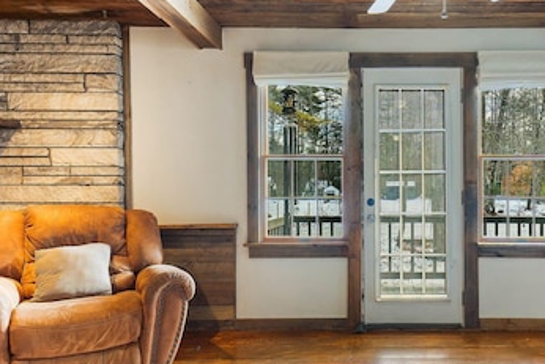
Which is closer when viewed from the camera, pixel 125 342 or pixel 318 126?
pixel 125 342

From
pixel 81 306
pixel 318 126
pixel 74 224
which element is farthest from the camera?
pixel 318 126

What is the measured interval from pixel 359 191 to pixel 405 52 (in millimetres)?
1161

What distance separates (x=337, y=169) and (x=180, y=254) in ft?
4.67

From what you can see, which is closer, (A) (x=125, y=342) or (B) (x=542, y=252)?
(A) (x=125, y=342)

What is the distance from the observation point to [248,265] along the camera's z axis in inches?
147

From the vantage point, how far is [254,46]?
3839 millimetres

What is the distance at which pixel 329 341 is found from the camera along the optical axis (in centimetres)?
331

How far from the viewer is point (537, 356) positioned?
8.99ft

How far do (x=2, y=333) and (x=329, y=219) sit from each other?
2.22m

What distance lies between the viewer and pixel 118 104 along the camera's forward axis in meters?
3.86

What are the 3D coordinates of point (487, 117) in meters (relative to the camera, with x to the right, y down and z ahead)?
(1.74, -0.52, 3.52)

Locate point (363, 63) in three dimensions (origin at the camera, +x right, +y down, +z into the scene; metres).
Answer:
(0.74, -0.93, 3.65)

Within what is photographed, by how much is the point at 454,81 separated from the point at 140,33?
98.5 inches

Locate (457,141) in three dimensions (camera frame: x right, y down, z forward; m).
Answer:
(1.47, -0.33, 3.49)

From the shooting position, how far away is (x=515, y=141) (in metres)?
3.48

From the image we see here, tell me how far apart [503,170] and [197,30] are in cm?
254

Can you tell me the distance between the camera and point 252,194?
3.77m

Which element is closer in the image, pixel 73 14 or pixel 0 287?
pixel 0 287

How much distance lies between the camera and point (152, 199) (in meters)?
3.89

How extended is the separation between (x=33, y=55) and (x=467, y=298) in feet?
12.5

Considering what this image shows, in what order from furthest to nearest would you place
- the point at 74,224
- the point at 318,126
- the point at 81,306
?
the point at 318,126, the point at 74,224, the point at 81,306

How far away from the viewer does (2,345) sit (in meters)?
2.44
